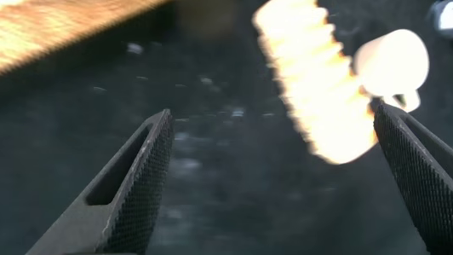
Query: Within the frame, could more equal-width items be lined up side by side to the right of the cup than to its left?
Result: No
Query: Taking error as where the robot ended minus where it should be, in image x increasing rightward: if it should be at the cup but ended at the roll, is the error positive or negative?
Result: Negative
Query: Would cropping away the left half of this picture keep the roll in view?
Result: Yes
